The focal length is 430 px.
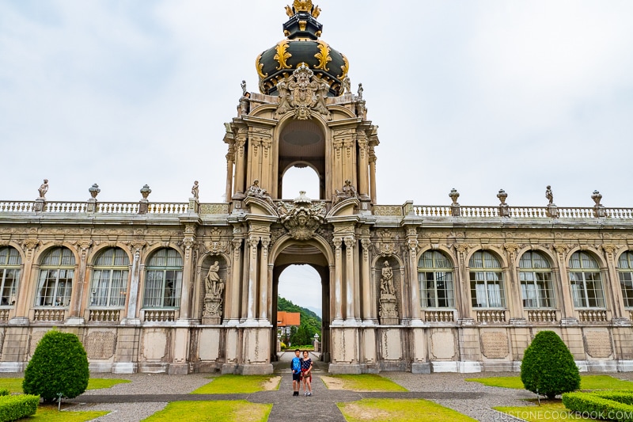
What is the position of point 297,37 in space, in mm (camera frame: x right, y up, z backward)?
(-1295, 12064, -30078)

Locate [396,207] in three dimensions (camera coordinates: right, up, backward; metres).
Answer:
(4.50, 0.22, -24.19)

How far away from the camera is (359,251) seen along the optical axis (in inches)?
902

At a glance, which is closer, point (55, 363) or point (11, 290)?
point (55, 363)

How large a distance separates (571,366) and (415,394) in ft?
15.9

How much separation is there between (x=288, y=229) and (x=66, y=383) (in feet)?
41.1

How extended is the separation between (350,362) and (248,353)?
4817mm

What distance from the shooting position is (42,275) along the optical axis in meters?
22.8

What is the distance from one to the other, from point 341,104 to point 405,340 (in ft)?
44.5

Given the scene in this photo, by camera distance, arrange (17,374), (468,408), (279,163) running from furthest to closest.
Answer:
(279,163)
(17,374)
(468,408)

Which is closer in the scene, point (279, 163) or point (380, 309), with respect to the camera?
point (380, 309)

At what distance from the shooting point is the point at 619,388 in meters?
15.6

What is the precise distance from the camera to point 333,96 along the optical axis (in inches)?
1053

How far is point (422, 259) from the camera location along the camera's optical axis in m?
23.9

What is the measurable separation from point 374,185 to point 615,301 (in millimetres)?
14652

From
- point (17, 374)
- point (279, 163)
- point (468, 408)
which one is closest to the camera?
point (468, 408)

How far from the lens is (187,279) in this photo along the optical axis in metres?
22.2

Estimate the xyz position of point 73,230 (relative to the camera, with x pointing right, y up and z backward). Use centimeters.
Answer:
(-1294, -101, -2297)

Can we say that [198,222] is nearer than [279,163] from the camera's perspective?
Yes

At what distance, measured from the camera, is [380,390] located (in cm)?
1552

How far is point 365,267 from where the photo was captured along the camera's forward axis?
22.5 metres

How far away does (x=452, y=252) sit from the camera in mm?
23750

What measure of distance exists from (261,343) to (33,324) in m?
11.7
